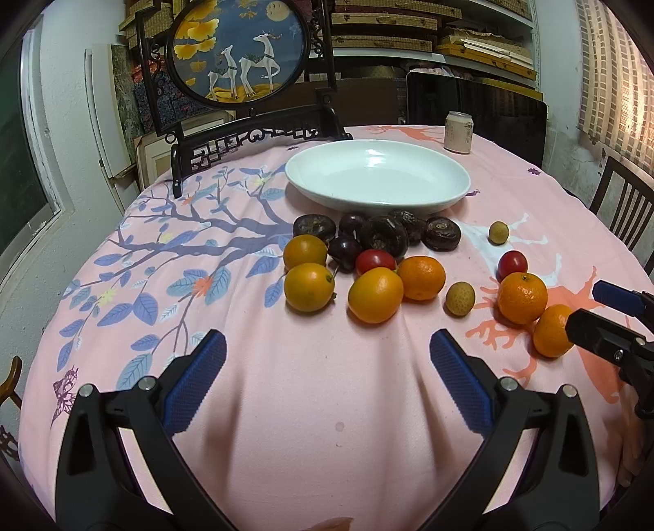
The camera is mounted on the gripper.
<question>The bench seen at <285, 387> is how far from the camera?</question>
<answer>It's roughly 14.3 centimetres from the lens.</answer>
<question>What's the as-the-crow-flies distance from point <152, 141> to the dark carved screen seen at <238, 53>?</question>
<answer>About 108.2 centimetres apart.</answer>
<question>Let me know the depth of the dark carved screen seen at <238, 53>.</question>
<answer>Its depth is about 35.2 centimetres.</answer>
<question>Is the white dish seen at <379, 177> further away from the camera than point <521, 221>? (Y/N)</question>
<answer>Y</answer>
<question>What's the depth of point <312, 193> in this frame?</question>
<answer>Point <312, 193> sits about 25.8 centimetres away.</answer>
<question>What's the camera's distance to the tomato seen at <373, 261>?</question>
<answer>Somewhere near 19.1 centimetres.</answer>
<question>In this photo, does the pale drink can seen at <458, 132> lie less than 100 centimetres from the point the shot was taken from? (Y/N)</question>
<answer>Y</answer>
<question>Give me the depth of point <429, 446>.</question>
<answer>About 10.3 centimetres.</answer>
